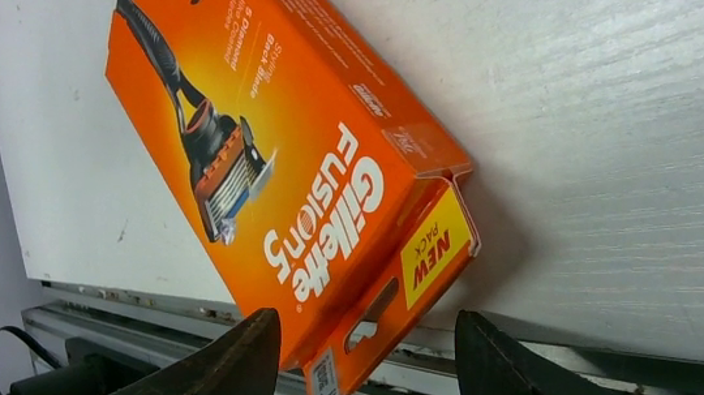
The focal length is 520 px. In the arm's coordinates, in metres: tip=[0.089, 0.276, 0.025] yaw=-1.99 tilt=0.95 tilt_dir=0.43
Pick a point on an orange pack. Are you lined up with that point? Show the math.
Orange pack: pixel (312, 175)
Where the gripper would land if it went straight down: (367, 312)
Gap right in the image ≈ -0.020 m
Gap up in the image ≈ 0.039 m
Image right, in the arm's axes = (cos(yaw), sin(yaw)) = (cos(-1.99), sin(-1.99)) = (-0.407, -0.913)
Image up, in the arm's axes = (-sin(yaw), cos(yaw)) = (0.913, -0.407)
Move = gap right × image right + gap up × image up = -0.020 × (-0.407, -0.913) + 0.039 × (0.913, -0.407) = (0.044, 0.002) m
Target = tip + move = (0.089, 0.276) + (0.044, 0.002) = (0.133, 0.278) m
Distance to move = √(0.044² + 0.002²) = 0.044 m
Lined up (within 0.02 m)? 0.044 ≥ 0.02, so no
